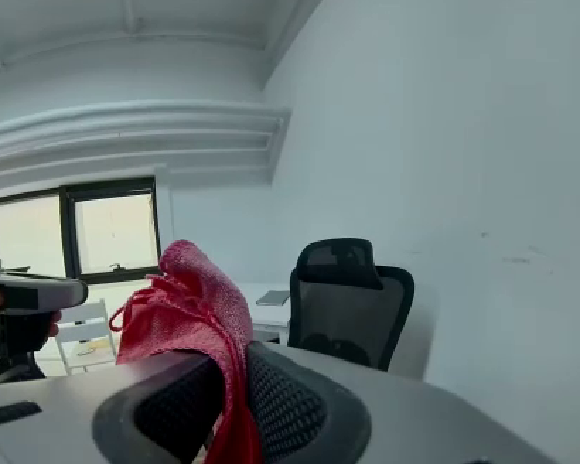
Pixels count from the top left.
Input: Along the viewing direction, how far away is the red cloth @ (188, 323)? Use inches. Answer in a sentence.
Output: The camera is separated from the red cloth @ (188, 323) by 3.7 inches.
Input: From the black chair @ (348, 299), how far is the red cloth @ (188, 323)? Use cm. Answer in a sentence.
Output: The direct distance between the black chair @ (348, 299) and the red cloth @ (188, 323) works out to 79.6 centimetres.
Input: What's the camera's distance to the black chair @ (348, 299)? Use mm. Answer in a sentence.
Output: From where the picture was taken, the black chair @ (348, 299) is about 811 millimetres away.
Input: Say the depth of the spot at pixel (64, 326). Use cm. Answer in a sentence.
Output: Looking through the camera, the spot at pixel (64, 326) is about 77.8 centimetres away.
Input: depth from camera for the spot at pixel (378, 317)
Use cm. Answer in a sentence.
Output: Along the camera's viewing axis, the spot at pixel (378, 317) is 72.4 centimetres out.
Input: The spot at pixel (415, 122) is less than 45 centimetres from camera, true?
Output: no
